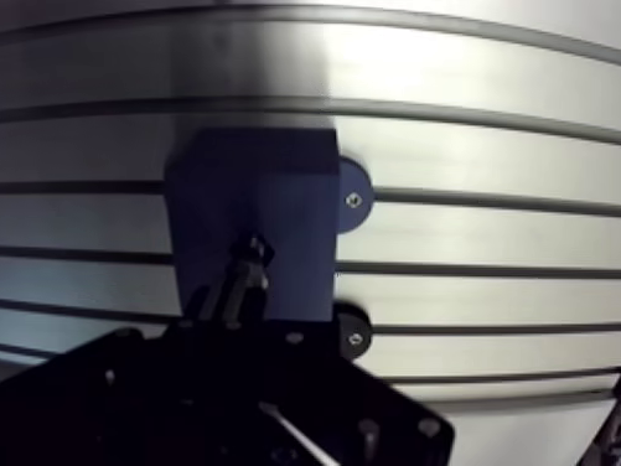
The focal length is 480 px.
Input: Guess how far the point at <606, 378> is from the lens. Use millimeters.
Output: 344mm
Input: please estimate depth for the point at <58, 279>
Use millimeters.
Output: 305mm
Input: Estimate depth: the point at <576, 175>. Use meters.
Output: 0.258m
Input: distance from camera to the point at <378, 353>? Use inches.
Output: 12.9in
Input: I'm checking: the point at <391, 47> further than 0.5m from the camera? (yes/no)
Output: no
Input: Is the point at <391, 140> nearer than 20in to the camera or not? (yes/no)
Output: yes
